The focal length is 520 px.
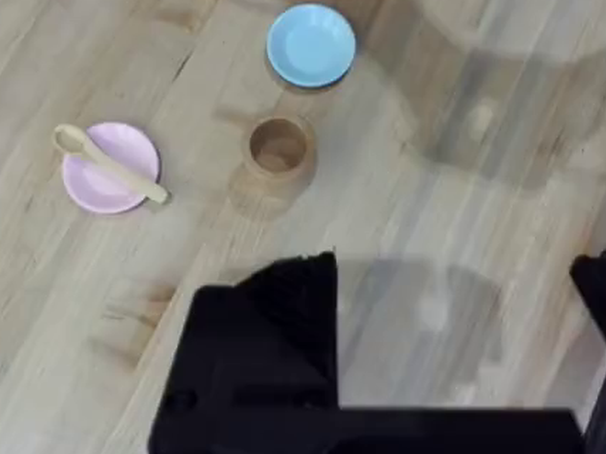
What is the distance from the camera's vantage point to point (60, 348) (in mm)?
433

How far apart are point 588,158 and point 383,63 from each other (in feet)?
0.671

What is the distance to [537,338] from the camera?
0.427 metres

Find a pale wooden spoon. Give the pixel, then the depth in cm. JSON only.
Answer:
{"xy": [112, 162], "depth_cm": 44.5}

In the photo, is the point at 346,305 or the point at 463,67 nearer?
the point at 346,305

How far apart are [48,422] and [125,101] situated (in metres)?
0.273

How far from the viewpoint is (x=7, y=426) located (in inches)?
16.68

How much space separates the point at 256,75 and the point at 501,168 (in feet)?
0.773

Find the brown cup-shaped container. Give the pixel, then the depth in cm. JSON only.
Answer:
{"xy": [278, 148], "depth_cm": 43.2}

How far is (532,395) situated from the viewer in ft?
1.377

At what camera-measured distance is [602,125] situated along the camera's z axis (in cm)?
45.6

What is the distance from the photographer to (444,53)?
47.0cm

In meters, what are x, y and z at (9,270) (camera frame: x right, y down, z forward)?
(-0.242, 0.036, 0.445)

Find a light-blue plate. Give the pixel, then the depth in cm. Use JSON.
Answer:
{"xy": [311, 43], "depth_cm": 46.8}

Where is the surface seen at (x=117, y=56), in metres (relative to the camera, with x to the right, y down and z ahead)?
(-0.165, -0.153, 0.475)

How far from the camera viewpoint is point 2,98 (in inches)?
18.52

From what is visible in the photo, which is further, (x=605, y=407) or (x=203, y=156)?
(x=605, y=407)

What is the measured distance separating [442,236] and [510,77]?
0.536 ft

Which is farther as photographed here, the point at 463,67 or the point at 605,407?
the point at 605,407

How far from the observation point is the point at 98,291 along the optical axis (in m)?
0.440
